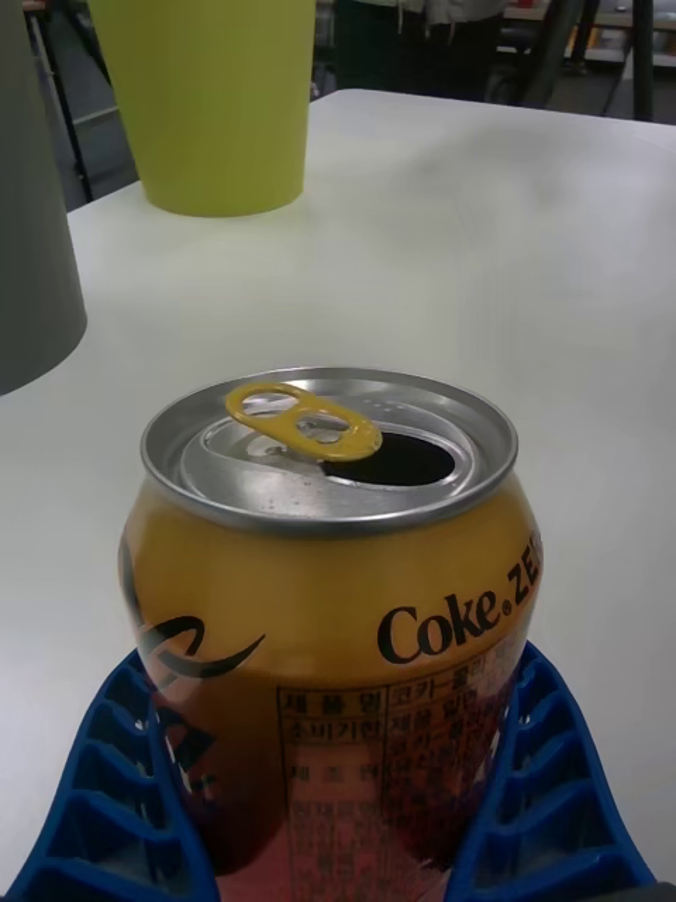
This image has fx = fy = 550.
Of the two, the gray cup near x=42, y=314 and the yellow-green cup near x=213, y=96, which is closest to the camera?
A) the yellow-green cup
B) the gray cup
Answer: B
